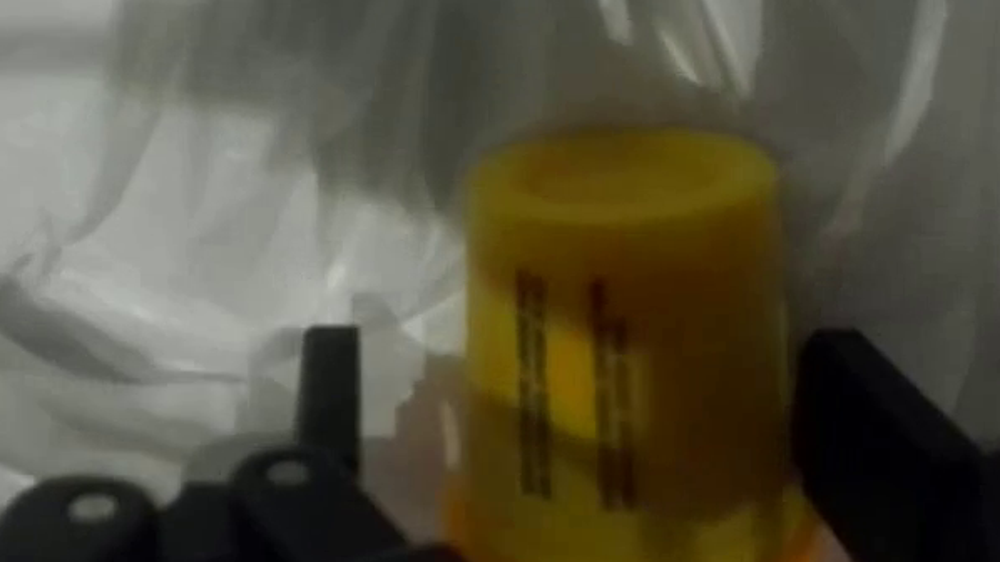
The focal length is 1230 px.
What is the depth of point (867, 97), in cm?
15.1
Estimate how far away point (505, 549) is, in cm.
14.7
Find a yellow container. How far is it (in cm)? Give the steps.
Position in the image: (626, 510)
Opposite edges: (470, 395), (788, 395)
Apparent size = 788 − 470 = 318 px
True size ≈ 3.7 cm
Depth = focal length × true size / apparent size = 1230 × 3.7 / 318 = 14.3 cm
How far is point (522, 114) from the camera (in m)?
0.162
